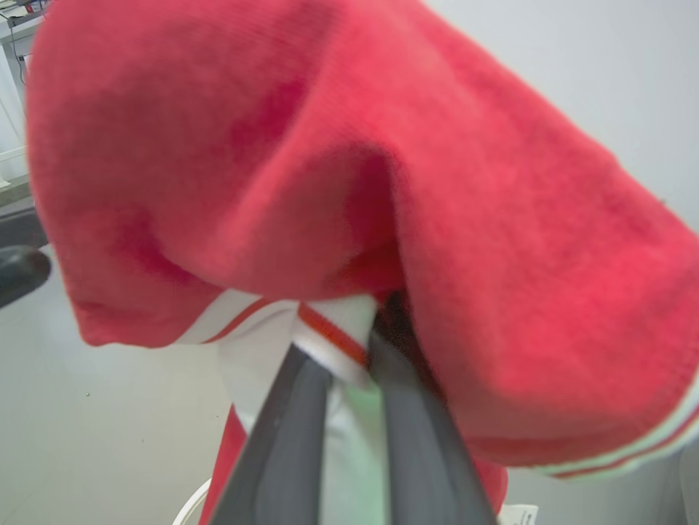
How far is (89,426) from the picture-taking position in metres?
0.71

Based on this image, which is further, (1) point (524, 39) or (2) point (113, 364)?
(2) point (113, 364)

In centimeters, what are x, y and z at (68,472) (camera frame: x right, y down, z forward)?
(-50.6, 37.9, 62.7)

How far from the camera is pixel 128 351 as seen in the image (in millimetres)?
877

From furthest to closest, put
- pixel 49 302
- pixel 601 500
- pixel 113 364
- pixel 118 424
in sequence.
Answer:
1. pixel 49 302
2. pixel 113 364
3. pixel 118 424
4. pixel 601 500

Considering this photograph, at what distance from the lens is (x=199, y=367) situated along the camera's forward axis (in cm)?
80.9

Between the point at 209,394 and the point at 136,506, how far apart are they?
22.0 cm

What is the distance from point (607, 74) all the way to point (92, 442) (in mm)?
1056

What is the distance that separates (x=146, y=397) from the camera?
75.4cm

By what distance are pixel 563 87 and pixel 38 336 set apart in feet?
4.42

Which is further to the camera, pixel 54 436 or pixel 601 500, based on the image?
pixel 54 436

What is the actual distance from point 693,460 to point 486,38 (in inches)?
23.15

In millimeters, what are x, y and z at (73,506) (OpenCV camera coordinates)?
(-456, 404, 573)

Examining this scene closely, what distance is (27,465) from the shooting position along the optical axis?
64.7cm

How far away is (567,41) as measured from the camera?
44.9cm

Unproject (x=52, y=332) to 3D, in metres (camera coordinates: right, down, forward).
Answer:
(-0.829, 0.196, 0.983)

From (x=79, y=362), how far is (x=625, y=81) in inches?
47.85

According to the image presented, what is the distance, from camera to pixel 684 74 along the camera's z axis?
0.41 m

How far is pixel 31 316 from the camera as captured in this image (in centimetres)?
106.7

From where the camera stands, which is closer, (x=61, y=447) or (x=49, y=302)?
(x=61, y=447)

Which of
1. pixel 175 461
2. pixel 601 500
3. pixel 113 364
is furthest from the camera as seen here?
pixel 113 364

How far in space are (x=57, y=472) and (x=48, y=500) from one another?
5.2 centimetres

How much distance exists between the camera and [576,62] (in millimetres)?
458
